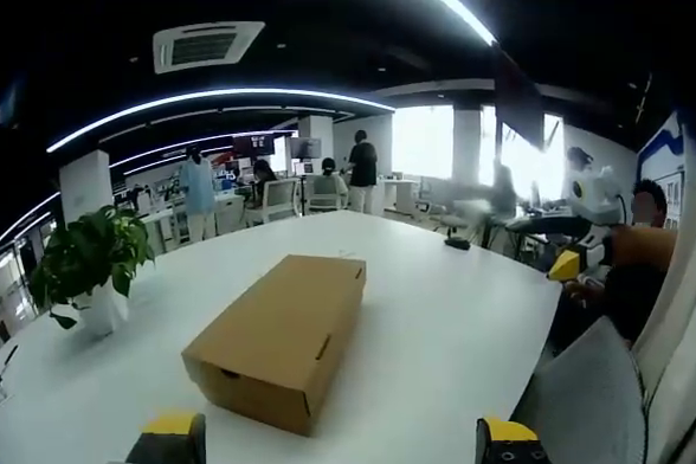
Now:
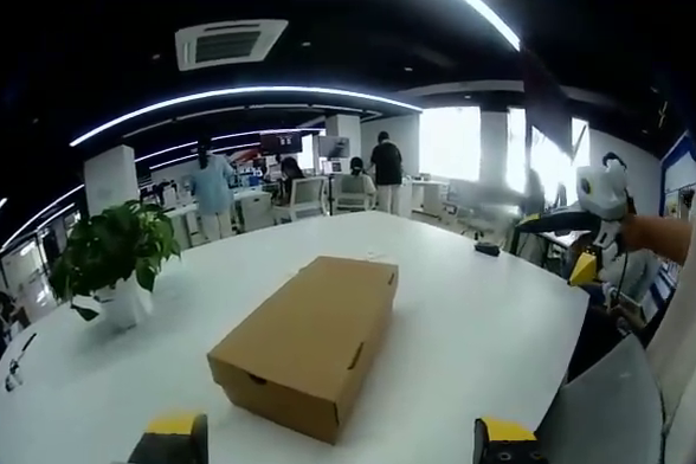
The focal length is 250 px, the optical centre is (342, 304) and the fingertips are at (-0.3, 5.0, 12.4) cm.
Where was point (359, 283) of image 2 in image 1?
[327, 277]
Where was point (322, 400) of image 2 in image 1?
[292, 390]
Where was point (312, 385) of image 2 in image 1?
[281, 377]
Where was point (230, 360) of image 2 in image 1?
[203, 357]
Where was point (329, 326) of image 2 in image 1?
[298, 319]
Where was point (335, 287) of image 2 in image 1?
[304, 282]
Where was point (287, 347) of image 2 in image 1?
[257, 341]
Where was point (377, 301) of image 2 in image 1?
[343, 294]
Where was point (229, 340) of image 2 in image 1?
[201, 338]
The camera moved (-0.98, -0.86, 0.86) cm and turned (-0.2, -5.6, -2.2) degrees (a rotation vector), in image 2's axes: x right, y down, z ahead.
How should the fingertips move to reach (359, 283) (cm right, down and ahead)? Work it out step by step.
In image 1: (327, 277)
Lens distortion: small
With the camera's turn undone = (327, 277) rotated by (0.2, 5.6, 2.2) degrees = (353, 276)
Parallax in y = 276 - 283 = -7 px, too small to triangulate
Depth ~ 37.3 cm
Right of the camera = (x - centre x) * depth / focal length = (359 - 342) * 37.3 / 250 = 2.5 cm
Down from the camera = (y - centre y) * depth / focal length = (283 - 304) * 37.3 / 250 = -3.1 cm
Offset = (right, down, depth) - fingertips = (2.5, -3.1, 37.3) - (-0.3, 5.0, 12.4) = (2.8, -8.1, 24.9) cm
Between the fingers? no
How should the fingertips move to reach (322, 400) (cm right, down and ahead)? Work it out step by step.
In image 1: (292, 390)
Lens distortion: small
With the camera's turn undone = (292, 390) rotated by (0.2, 5.6, 2.2) degrees = (314, 386)
Parallax in y = 386 - 400 = -14 px
Pixels from centre = 386 - 304 = 82 px
Depth = (focal length * move down - pixels from centre * move ahead) / parallax = (250 * (-0.86) - 82 * 0.86) / (-14) = (-215 - 70.52) / (-14) = -285.52 / (-14) = 20.4 cm
Right of the camera ~ -1.7 cm
Down from the camera ~ 8.3 cm
Offset = (right, down, depth) - fingertips = (-1.7, 8.3, 20.4) - (-0.3, 5.0, 12.4) = (-1.4, 3.3, 8.0) cm
Between the fingers? no
